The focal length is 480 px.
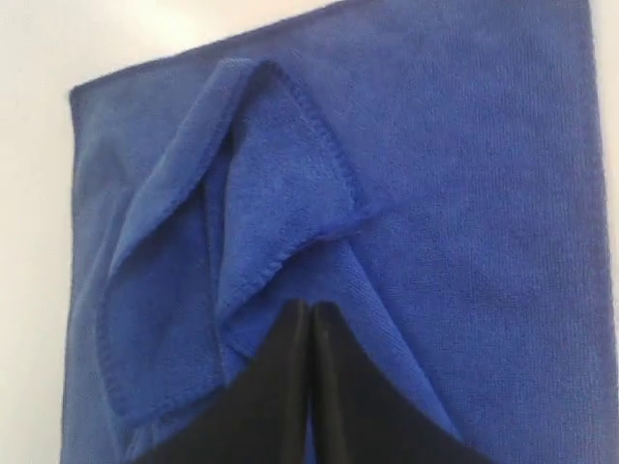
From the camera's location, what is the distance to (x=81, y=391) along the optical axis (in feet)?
0.937

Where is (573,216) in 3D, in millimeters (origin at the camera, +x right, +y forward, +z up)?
(90, 163, -1)

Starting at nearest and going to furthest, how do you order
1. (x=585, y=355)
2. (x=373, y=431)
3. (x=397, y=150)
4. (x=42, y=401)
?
1. (x=373, y=431)
2. (x=585, y=355)
3. (x=397, y=150)
4. (x=42, y=401)

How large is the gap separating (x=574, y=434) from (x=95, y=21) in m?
0.337

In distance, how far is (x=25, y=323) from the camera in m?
0.319

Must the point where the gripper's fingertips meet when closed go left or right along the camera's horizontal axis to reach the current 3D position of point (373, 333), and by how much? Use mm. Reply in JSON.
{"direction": "right", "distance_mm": 27}

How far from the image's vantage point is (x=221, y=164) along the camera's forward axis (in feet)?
0.749

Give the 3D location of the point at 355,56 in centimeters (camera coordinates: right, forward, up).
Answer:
(2.1, 21.4, 7.0)

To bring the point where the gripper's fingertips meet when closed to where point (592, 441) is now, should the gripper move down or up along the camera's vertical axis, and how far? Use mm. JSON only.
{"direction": "down", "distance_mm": 41}

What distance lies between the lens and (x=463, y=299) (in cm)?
17.9

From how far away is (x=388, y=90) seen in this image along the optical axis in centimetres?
20.4

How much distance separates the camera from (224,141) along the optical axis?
229mm

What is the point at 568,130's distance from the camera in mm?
167

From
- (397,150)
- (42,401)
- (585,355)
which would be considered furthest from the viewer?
(42,401)

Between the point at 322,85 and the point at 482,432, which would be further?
the point at 322,85

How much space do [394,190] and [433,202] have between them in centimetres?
1.7

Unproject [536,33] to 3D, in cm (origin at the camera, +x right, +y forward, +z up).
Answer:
(8.3, 17.6, 6.6)

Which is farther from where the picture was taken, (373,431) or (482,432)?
(482,432)

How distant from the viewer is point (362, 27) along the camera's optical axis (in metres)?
0.213

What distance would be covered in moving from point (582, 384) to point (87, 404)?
25.8 cm

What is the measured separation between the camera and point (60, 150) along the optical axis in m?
0.317

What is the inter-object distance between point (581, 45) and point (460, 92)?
0.042m

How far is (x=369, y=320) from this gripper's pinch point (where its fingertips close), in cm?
7.8

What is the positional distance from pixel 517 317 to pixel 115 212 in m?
0.220

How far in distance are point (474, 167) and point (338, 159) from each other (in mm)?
57

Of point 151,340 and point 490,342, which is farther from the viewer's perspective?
point 151,340

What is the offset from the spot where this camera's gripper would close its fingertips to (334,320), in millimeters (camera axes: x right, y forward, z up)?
(6, -17, 9)
